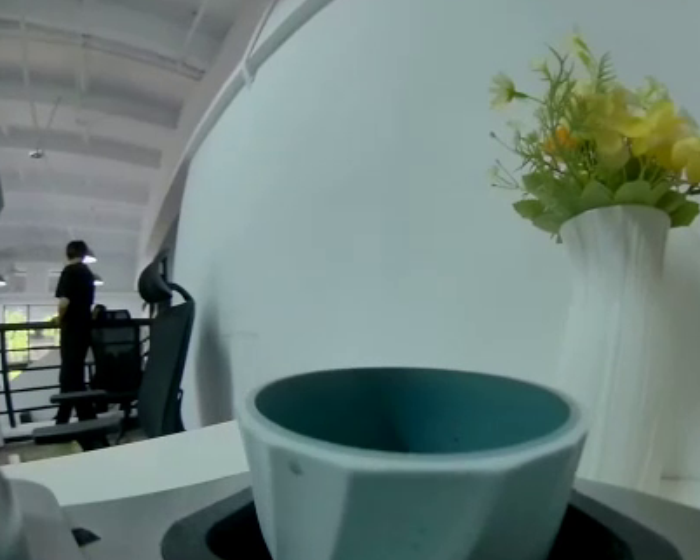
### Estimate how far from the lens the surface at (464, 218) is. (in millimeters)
It's 317mm away.

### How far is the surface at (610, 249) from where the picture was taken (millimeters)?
The camera is 109mm from the surface at (610, 249).

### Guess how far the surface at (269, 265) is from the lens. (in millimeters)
The depth is 671mm.

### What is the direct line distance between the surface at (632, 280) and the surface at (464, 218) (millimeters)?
Around 234mm, point to point.

